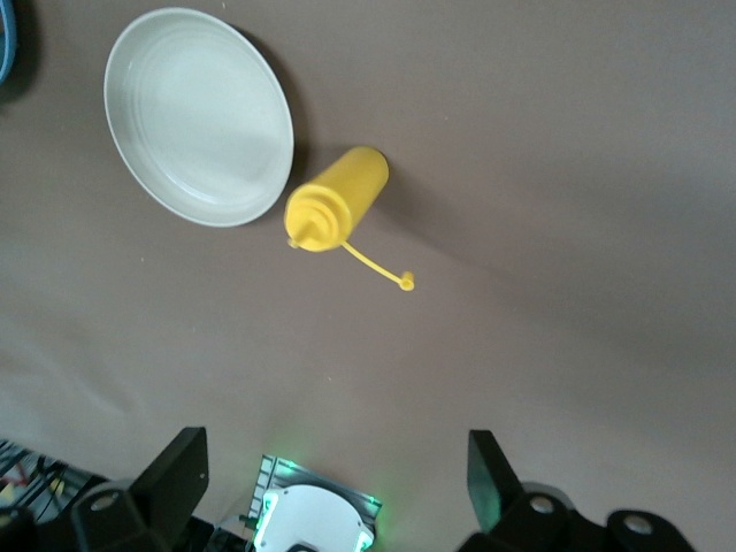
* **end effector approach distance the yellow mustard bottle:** 14.4 cm.
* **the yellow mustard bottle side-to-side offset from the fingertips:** 1.6 cm left.
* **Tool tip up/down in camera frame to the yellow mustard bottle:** Up.
